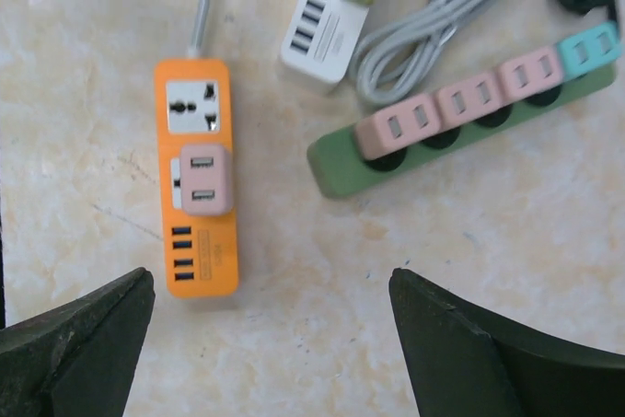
Compute the lateral displacement of the orange socket strip at (x=190, y=80) from the center of the fingertips. Reply in plain English.
Answer:
From here, 56 millimetres to the left.
Range to the orange socket strip at (x=190, y=80)? Reply in plain English.
Answer:
It's roughly 258 millimetres from the lens.
